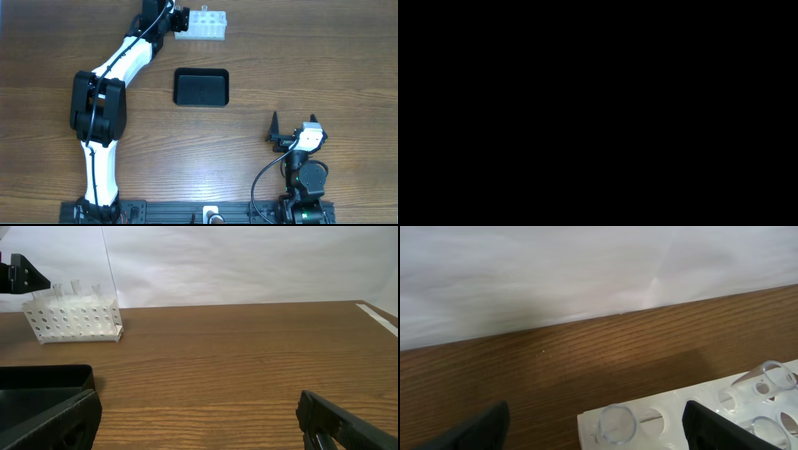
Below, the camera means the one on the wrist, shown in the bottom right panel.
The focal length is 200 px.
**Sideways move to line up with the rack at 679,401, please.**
right by 5.6 cm

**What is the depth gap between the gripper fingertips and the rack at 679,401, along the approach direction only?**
about 3.5 cm

